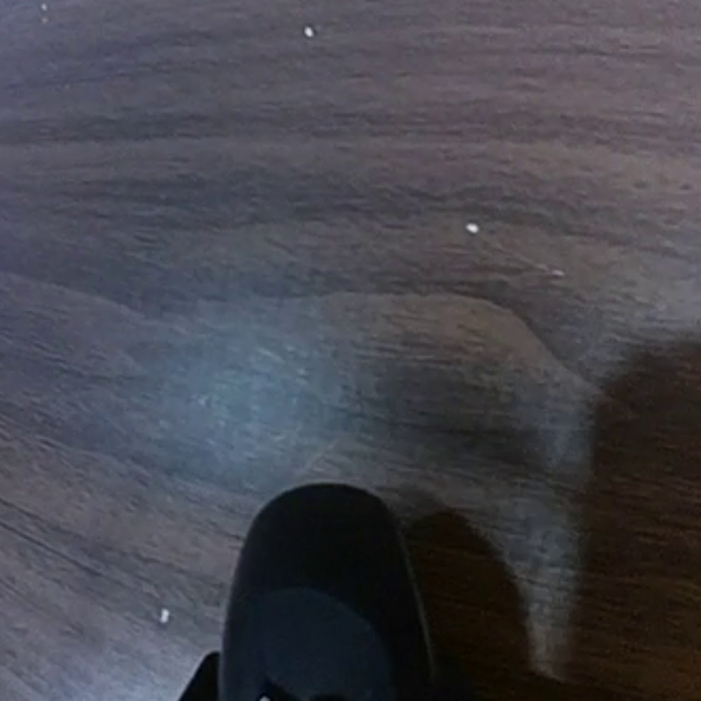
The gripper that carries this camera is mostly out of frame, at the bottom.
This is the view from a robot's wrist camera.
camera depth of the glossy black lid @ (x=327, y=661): 0.070 m.
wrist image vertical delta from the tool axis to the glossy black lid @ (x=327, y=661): Up 0.024 m.
